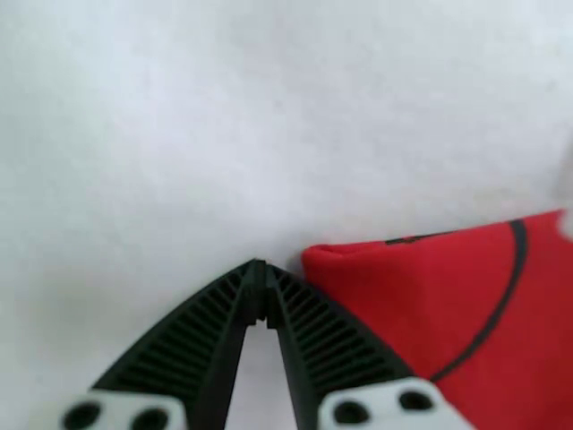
Quick one: depth of the spot at pixel (141, 266)? A rough figure will do. Reply in plain English.
It's about 16 cm away.
Judging from the image, how far is the spot at pixel (141, 266) from the spot at pixel (416, 105)? A rough figure will do. Reply in plain English.
Around 13 cm, point to point.
If you stretched a string from the spot at pixel (109, 37) straight to the spot at pixel (67, 182), how long would it be? A rough figure will do. Reply in plain English.
They're about 6 cm apart.
Depth to the spot at pixel (416, 105), please. A rough figure will do. Reply in plain English.
It's 15 cm away.
So how far away from us is the spot at pixel (350, 49) in this picture? A rough figure will do. Reply in plain English.
Approximately 15 cm.
